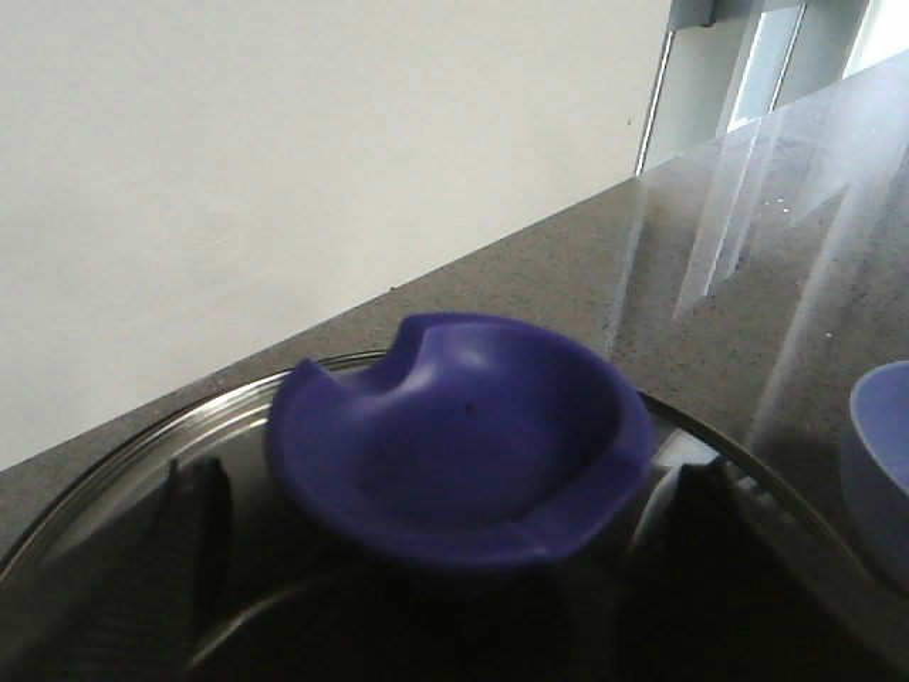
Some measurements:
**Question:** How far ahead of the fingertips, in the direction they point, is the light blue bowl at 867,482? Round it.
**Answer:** 6 inches

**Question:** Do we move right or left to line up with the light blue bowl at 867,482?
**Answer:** right

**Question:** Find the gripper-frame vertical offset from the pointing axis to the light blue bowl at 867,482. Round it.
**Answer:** down by 4 inches

